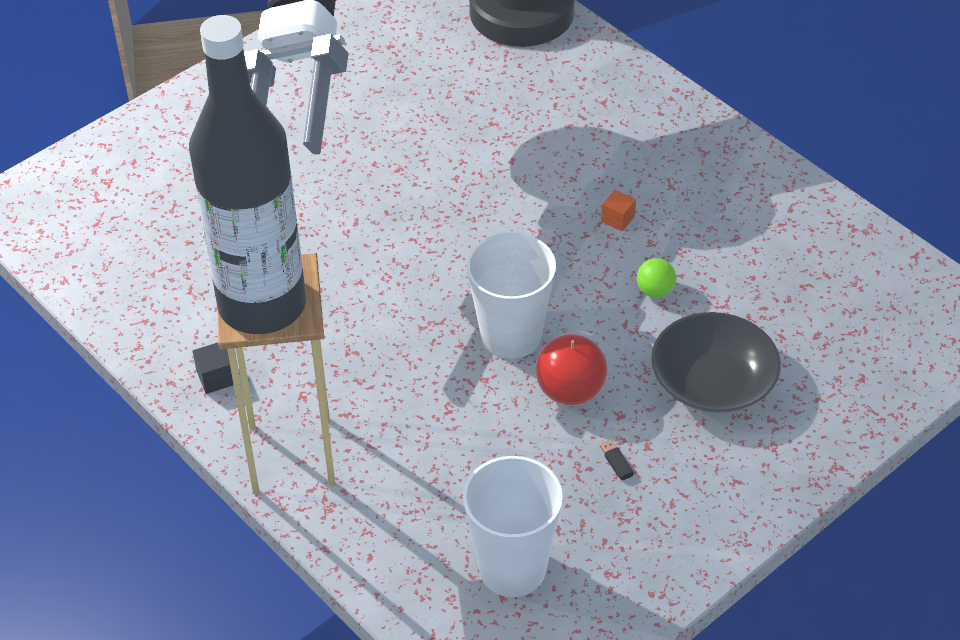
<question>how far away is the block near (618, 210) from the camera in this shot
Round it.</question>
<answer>195 centimeters</answer>
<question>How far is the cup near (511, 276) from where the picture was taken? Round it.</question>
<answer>186 centimeters</answer>
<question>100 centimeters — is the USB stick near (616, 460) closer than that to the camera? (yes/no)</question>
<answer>no</answer>
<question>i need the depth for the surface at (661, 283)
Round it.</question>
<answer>188 centimeters</answer>
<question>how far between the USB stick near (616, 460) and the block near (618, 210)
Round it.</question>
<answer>31 centimeters</answer>
